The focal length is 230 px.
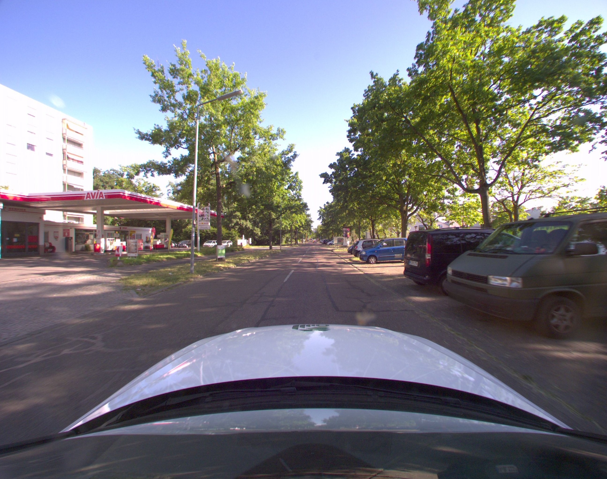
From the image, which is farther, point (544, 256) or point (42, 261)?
point (42, 261)

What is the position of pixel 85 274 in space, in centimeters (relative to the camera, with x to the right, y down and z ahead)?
(-1072, 173, 1094)

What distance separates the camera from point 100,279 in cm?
1002

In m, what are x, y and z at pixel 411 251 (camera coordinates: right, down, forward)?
(3.14, 0.39, 6.85)

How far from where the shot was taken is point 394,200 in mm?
27552

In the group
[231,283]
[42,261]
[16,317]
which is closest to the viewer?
[16,317]

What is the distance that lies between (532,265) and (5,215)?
33302 mm

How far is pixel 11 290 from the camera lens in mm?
7698

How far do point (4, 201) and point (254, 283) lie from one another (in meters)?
25.8

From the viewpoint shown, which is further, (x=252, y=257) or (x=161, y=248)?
(x=161, y=248)

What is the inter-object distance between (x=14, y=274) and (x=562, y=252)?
19.6 m

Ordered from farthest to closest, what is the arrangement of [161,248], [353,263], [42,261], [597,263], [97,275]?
[161,248]
[42,261]
[353,263]
[97,275]
[597,263]

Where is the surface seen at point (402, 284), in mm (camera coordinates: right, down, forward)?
(3185, 1538, 7641)

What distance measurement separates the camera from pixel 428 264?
19.9ft

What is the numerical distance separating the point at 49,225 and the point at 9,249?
420 cm

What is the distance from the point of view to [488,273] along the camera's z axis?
387 cm

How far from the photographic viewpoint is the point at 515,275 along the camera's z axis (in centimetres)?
355

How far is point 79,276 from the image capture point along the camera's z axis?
1024 cm

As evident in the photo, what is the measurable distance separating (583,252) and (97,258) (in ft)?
89.7

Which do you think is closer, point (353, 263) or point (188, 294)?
point (188, 294)

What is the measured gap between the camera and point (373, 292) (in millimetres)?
6590

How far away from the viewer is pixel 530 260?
3558mm

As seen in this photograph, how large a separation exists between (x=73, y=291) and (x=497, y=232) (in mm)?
12333
